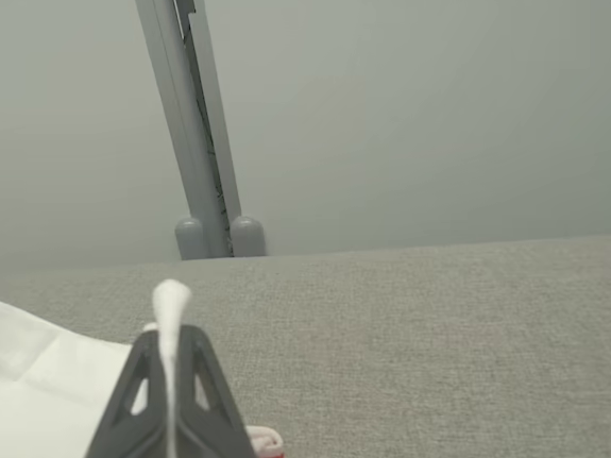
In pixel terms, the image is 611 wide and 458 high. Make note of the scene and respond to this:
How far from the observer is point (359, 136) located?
23.29 inches

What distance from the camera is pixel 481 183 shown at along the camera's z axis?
1.997 ft

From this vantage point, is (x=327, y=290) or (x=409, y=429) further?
(x=327, y=290)

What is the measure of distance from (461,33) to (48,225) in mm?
532

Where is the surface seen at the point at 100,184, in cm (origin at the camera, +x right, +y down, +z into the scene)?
(-26.2, -6.2, 64.8)

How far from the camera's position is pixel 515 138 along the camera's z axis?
1.910ft

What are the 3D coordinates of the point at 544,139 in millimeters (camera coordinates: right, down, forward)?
(216, -81, 580)

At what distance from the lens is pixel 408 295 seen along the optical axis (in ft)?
0.897

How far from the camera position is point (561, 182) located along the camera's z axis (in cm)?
60.2

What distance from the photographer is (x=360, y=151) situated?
600mm

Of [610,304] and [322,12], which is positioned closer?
[610,304]

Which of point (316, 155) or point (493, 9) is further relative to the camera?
point (316, 155)

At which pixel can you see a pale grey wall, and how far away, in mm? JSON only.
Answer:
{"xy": [491, 32], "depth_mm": 536}

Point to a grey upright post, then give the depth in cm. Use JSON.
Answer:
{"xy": [177, 64], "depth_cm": 57.8}

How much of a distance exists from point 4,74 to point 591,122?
0.611 meters

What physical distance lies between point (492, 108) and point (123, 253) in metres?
0.456

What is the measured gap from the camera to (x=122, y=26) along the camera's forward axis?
554mm

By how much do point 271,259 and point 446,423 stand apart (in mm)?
154

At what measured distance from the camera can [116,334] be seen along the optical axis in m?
0.260
